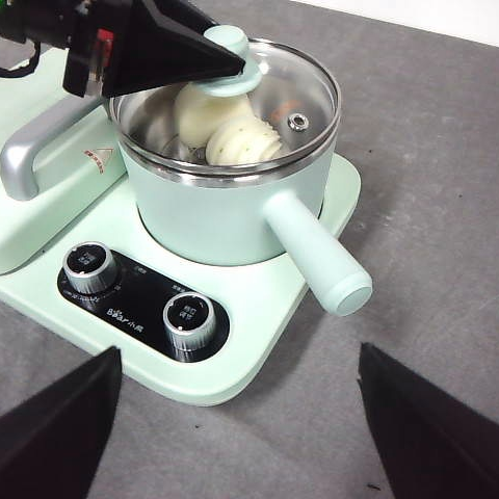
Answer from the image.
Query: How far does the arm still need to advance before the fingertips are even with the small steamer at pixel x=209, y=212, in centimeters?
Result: 18.2
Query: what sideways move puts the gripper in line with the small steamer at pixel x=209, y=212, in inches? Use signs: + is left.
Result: 0.7
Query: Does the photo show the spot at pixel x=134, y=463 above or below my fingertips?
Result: below
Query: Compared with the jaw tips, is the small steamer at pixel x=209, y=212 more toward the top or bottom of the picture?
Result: top
